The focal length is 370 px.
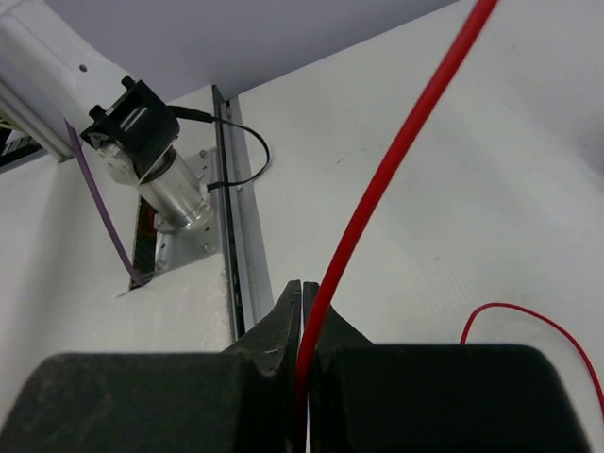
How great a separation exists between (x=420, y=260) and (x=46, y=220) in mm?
576

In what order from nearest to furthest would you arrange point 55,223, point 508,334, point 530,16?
point 508,334
point 530,16
point 55,223

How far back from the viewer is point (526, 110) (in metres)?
0.42

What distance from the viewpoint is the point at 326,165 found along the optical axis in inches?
18.34

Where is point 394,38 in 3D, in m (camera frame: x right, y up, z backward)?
(0.143, 0.310, -0.597)

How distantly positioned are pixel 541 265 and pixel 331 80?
0.41 meters

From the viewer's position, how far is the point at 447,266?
1.099 feet

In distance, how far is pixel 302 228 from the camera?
0.42 m

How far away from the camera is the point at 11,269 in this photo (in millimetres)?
537

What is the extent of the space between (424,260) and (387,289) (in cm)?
4.4

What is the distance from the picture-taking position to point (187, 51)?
2.038 ft

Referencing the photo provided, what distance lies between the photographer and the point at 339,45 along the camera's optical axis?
0.66 m

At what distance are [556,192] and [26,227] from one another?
2.397ft

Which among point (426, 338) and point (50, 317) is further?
point (50, 317)

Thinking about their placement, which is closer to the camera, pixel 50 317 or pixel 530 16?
pixel 50 317

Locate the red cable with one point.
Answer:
(396,160)

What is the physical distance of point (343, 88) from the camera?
1.823ft

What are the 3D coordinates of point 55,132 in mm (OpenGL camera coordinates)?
(-454, 175, -663)
